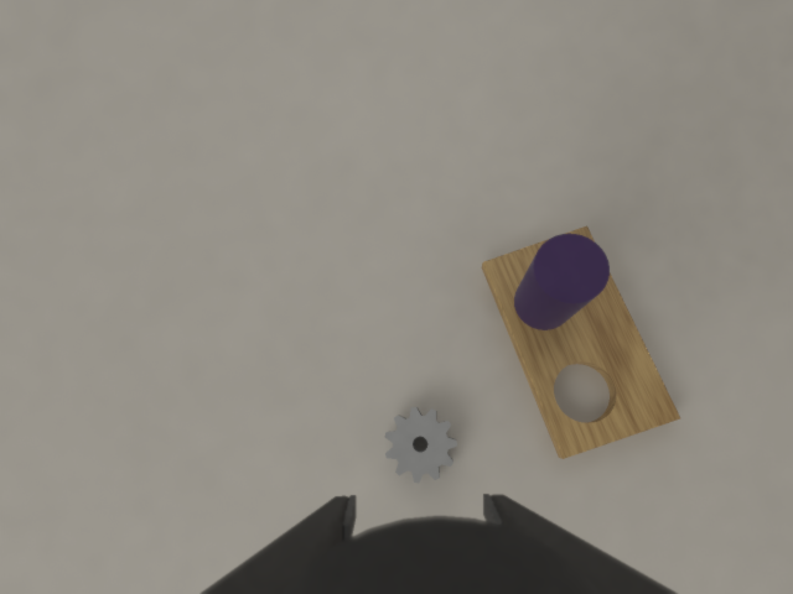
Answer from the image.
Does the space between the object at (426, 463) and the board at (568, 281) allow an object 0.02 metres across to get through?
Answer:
yes
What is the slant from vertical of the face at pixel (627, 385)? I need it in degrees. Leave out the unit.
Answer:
90
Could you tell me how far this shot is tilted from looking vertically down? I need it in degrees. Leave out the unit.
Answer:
16
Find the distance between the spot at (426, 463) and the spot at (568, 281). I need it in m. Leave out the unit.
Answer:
0.09
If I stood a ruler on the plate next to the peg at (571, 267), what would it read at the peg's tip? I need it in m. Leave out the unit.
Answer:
0.05
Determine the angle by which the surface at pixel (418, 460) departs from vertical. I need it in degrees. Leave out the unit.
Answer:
90
